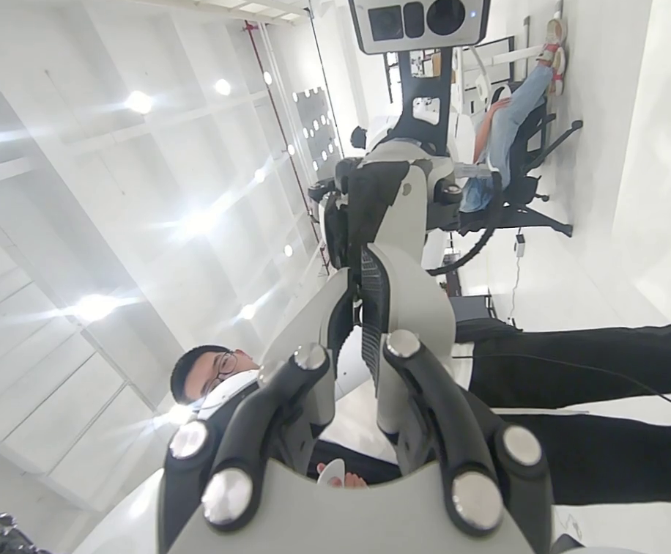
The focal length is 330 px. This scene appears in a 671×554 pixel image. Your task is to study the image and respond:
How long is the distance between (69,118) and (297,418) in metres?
5.38

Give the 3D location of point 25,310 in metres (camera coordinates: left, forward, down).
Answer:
(3.308, 3.742, 0.345)

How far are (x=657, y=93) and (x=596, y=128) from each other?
6.074ft

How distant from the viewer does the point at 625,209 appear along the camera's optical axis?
40.8cm

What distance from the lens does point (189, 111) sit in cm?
516.3

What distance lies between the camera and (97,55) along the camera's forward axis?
168.86 inches

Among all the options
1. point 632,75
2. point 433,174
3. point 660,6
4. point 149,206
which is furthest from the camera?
point 149,206

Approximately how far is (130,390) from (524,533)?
208.70 inches

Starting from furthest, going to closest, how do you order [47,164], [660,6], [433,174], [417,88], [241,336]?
[241,336]
[47,164]
[660,6]
[417,88]
[433,174]

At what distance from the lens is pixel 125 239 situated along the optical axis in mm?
4341

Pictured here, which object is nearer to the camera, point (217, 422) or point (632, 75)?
point (217, 422)

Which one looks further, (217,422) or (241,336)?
(241,336)

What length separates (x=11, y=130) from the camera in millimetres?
3644

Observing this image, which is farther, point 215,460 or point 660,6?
point 660,6

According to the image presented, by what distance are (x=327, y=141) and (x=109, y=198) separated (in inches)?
175.25

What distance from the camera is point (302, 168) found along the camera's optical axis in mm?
7144

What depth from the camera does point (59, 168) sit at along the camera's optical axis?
385.5 cm

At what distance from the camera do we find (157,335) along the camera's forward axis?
4722 mm

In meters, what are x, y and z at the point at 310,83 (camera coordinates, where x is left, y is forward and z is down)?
(0.521, 6.928, -4.205)

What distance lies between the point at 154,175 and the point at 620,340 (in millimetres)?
5373

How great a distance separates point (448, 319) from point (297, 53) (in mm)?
8249

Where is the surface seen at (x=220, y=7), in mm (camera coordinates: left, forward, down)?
(1988, 5693, -4737)

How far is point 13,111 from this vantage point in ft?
11.92
